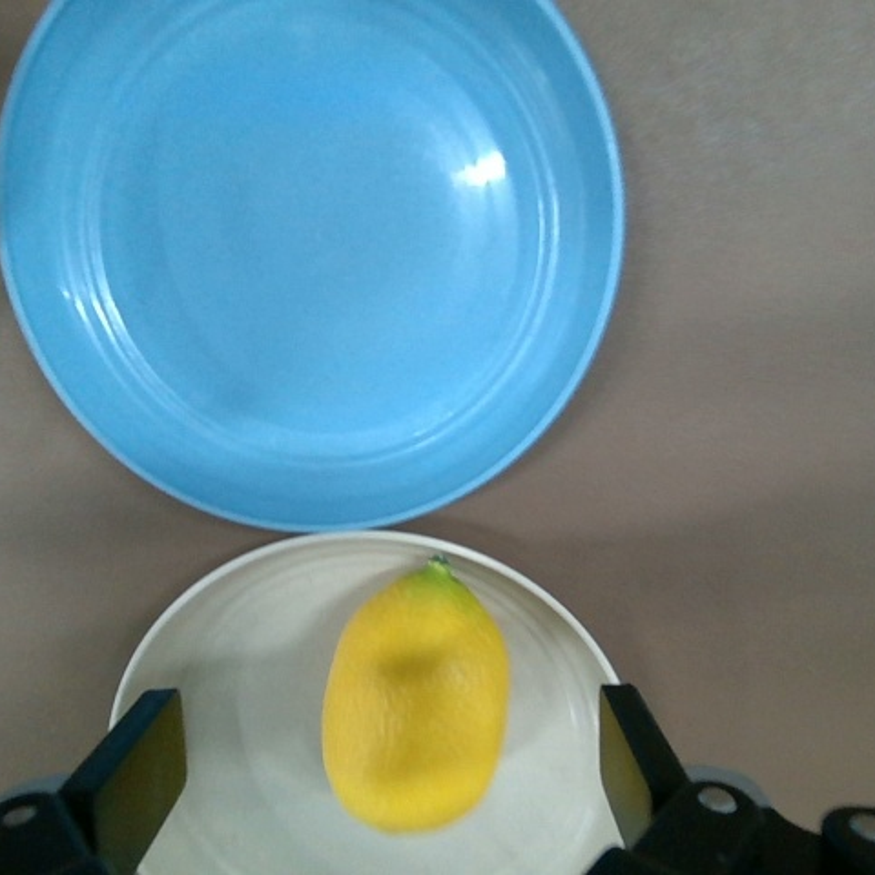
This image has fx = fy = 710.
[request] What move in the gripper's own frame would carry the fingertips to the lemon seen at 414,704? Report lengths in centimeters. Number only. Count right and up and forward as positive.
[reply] +0.3, -2.6, +4.8
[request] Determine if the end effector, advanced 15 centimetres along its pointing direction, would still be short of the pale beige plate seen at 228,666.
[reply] no
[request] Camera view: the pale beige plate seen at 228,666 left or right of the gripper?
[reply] left
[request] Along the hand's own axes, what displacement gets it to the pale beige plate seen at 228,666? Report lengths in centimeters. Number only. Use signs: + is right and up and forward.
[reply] -7.0, -4.0, +10.5
